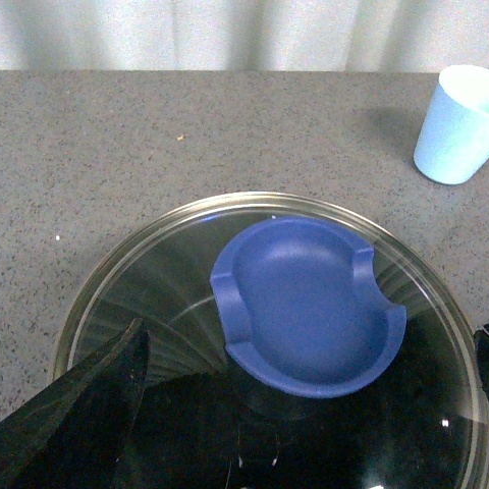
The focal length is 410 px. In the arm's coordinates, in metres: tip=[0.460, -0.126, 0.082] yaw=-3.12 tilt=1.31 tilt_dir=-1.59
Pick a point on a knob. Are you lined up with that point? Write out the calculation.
Knob: pixel (303, 305)
Where the gripper would land if it went straight down: (295, 363)
Error right in the picture ~ 0.002 m
Error up in the picture ~ 0.020 m
Picture right, in the arm's axes = (cos(yaw), sin(yaw)) = (cos(-3.12), sin(-3.12)) = (-1.000, -0.022)
Picture up, in the arm's axes = (-sin(yaw), cos(yaw)) = (0.022, -1.000)
Move = error right * picture right + error up * picture up = 0.002 * (-1.000, -0.022) + 0.020 * (0.022, -1.000) = (-0.002, -0.020) m
New position = tip + move = (0.460, -0.126) + (-0.002, -0.020) = (0.458, -0.146) m
Length of the move = sqrt((-0.002)**2 + (-0.020)**2) = 0.02010 m
Lined up (within 0.02 m)? 0.02010 >= 0.02, so no
